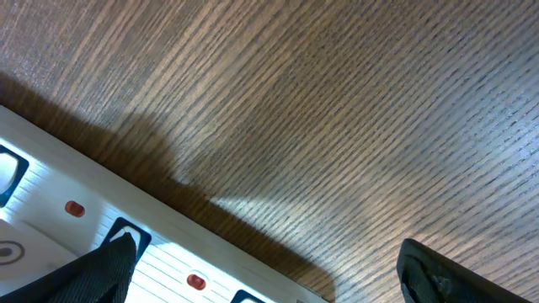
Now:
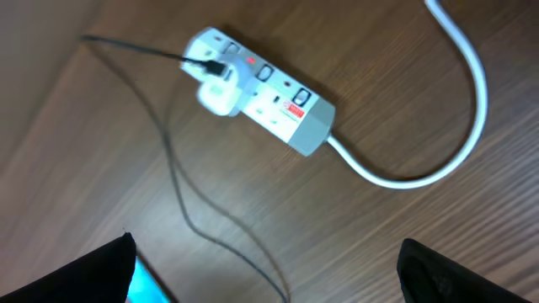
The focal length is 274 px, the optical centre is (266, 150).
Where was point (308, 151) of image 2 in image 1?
out of view
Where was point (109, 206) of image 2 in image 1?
out of view
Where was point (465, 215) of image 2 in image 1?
out of view
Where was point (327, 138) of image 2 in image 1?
out of view
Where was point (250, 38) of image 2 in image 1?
[75, 111]
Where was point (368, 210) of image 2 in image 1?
out of view
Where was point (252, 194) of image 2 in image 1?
out of view
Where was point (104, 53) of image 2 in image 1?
out of view
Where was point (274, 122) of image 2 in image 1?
out of view
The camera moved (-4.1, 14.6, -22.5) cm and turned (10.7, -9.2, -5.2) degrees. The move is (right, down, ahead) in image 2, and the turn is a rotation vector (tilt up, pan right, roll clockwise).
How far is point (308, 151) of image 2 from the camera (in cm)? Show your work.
Same point in image 1: out of view, so can't triangulate
Depth by eye: about 31.8 cm
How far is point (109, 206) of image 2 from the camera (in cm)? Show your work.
Same point in image 1: out of view, so can't triangulate
Depth by eye: about 45.4 cm
